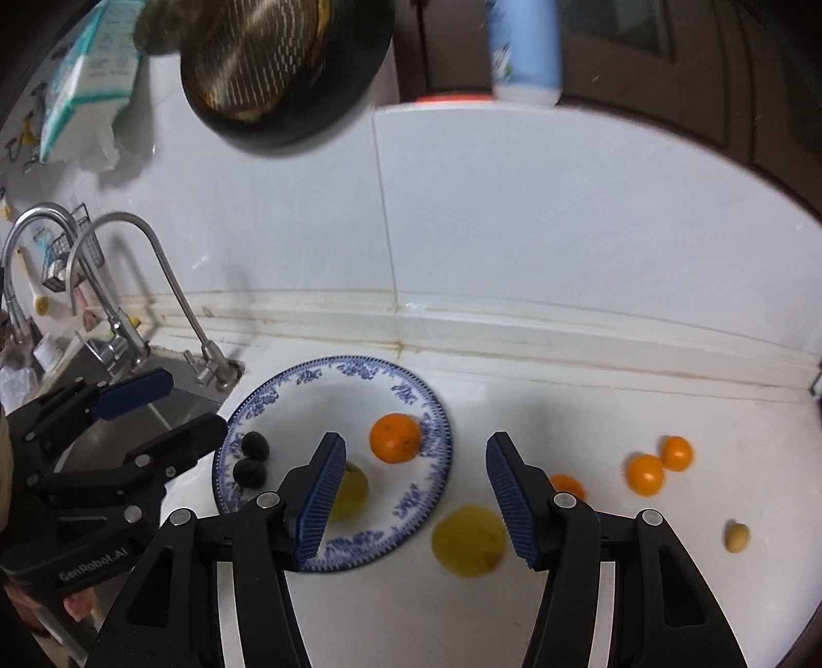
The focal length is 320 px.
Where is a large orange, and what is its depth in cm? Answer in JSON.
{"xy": [395, 439], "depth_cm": 23.0}
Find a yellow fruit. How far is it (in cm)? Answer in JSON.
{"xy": [469, 541], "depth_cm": 15.8}
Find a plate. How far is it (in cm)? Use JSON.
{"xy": [340, 395], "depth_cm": 30.0}
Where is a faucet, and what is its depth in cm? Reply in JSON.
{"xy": [218, 367], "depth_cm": 33.7}
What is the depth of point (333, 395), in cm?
30.1
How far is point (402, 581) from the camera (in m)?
0.176
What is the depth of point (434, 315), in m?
0.319
